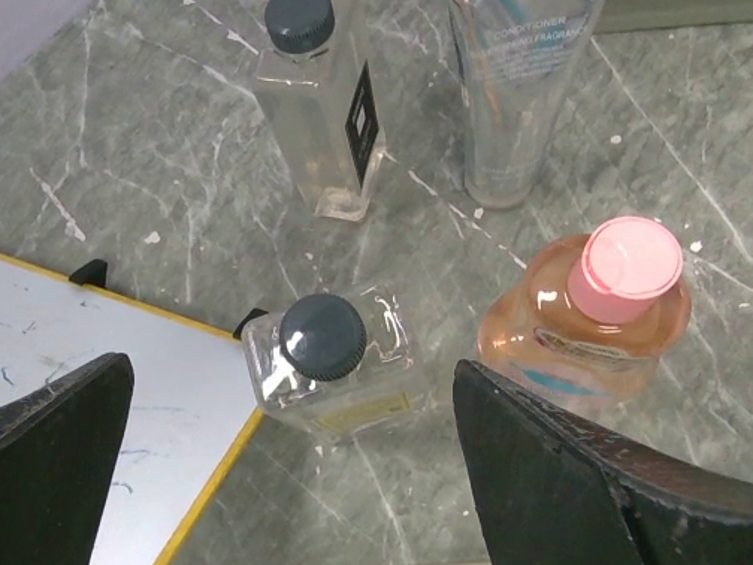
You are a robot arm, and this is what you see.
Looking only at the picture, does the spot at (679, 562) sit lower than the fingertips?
Yes.

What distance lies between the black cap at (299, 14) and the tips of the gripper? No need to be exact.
22cm.

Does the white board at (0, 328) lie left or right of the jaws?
Left.

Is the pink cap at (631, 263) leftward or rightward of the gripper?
Right.

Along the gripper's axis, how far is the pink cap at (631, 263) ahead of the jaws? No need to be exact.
6cm.

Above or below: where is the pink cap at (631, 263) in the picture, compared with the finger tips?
Above.

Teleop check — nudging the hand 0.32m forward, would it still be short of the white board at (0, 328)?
No.

